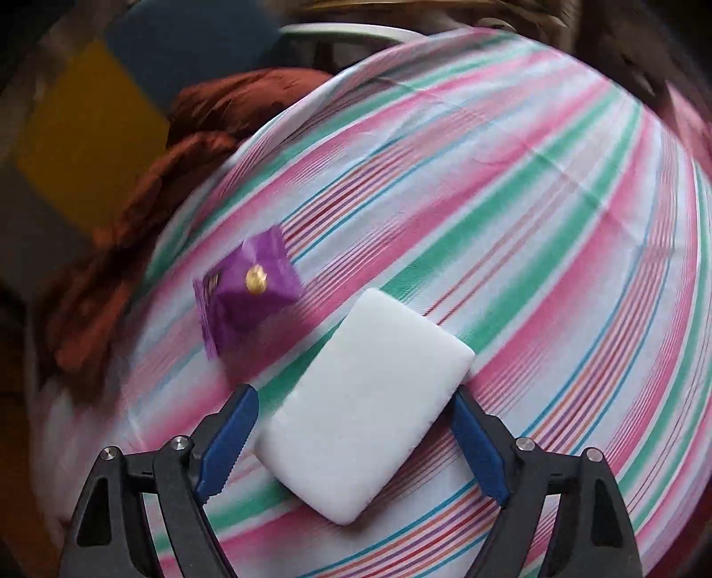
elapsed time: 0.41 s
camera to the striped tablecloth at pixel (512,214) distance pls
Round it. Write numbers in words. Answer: Fourteen centimetres.
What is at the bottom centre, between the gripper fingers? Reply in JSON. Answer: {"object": "white block"}
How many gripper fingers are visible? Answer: Two gripper fingers are visible.
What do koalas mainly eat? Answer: Koalas mainly eat eucalyptus leaves.
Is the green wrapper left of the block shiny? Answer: The wrapper to the left of the block is purple, not green.
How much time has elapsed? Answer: 0.41 s has elapsed.
